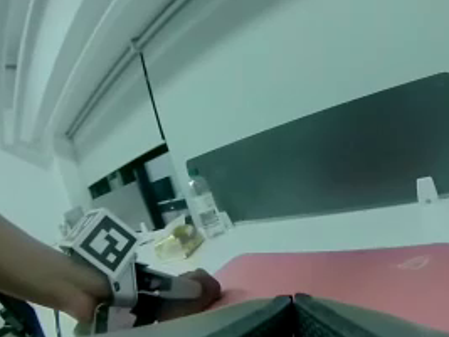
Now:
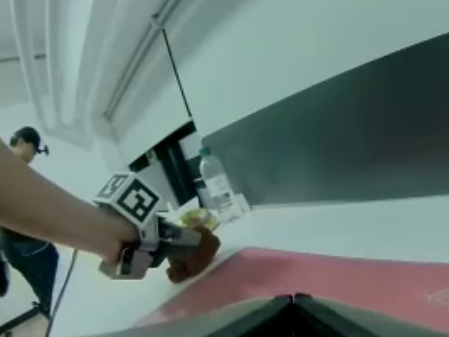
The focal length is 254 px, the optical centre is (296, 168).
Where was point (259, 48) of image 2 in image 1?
[239, 80]
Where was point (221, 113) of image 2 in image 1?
[196, 138]
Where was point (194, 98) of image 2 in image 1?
[168, 122]
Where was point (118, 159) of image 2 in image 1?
[77, 180]
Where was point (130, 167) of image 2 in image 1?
[90, 190]
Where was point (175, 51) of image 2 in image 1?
[152, 75]
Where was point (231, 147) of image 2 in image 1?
[215, 170]
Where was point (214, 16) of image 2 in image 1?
[196, 47]
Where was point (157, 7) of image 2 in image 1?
[137, 31]
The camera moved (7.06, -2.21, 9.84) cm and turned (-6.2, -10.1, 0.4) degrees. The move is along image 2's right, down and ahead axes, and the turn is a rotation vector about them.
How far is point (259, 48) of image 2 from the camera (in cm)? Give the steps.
Match in image 1: (239, 80)
Lens distortion: too large to triangulate
Depth ≈ 86.5 cm
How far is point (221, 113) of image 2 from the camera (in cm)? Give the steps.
Match in image 1: (196, 138)
Lens distortion: too large to triangulate
Depth ≈ 112.6 cm
